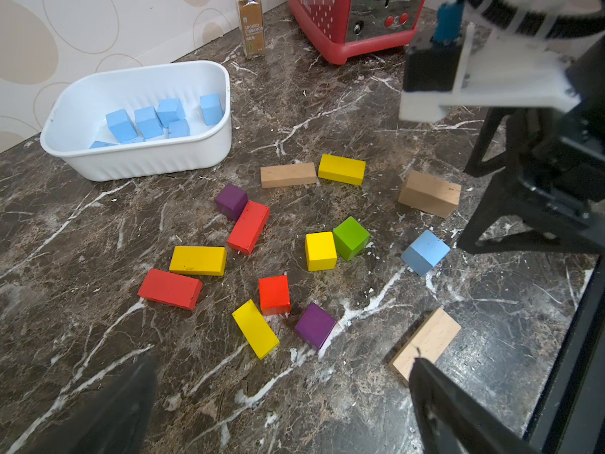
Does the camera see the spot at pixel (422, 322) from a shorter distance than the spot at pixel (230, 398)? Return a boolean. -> False
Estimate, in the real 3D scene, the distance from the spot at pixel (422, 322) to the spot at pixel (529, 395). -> 3.9in
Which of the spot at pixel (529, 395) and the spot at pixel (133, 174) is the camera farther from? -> The spot at pixel (133, 174)
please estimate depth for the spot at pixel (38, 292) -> 10.7in
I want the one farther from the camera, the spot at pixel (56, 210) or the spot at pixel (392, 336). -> The spot at pixel (56, 210)
